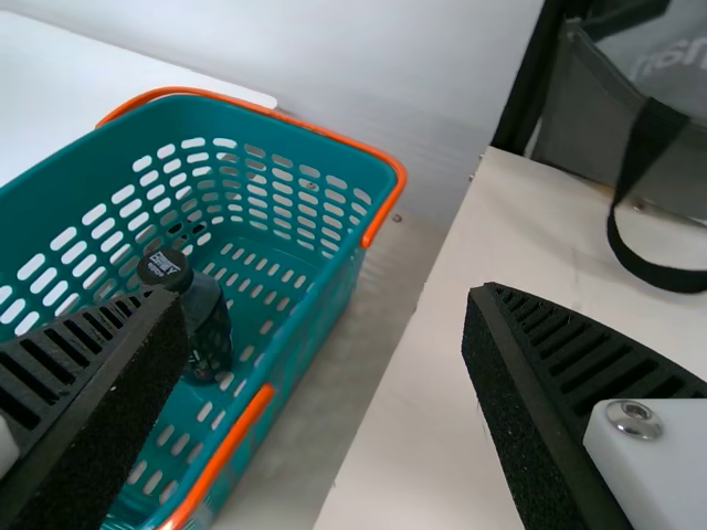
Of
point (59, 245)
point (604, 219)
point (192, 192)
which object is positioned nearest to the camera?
point (59, 245)

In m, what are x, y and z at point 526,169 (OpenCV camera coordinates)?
(0.194, -0.100, 0.482)

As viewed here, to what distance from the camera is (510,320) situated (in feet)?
0.330

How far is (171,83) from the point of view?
30.86 inches

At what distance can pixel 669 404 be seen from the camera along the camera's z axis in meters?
0.066

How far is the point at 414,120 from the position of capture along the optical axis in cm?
73.2

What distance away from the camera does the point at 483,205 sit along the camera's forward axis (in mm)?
440

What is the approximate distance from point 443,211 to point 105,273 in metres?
0.608

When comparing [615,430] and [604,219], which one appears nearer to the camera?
[615,430]

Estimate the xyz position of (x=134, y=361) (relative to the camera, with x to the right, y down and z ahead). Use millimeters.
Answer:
(-45, 21, 88)

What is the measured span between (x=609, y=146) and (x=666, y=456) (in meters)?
0.397

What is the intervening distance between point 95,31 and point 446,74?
0.764 m

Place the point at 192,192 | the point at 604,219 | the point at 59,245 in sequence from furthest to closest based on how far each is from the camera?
1. the point at 192,192
2. the point at 604,219
3. the point at 59,245

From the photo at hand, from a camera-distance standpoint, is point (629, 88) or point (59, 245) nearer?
point (629, 88)

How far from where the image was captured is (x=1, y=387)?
7.6 cm

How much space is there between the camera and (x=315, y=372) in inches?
18.42

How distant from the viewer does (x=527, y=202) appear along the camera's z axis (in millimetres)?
447

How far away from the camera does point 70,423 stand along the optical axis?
71mm

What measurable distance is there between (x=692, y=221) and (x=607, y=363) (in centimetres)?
47.8

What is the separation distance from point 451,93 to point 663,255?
392 mm

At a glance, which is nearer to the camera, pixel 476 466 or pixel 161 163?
pixel 476 466

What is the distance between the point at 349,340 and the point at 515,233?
0.704 ft

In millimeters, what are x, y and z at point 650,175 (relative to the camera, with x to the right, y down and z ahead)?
(248, -70, 357)
